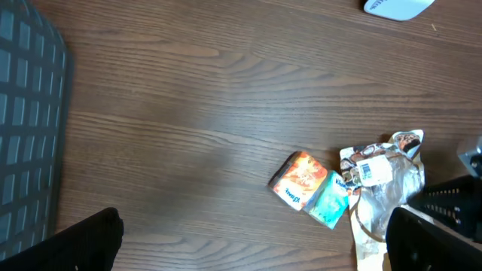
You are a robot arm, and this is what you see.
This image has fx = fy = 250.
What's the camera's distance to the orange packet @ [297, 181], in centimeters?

35.2

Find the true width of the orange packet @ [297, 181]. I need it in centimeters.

7.3

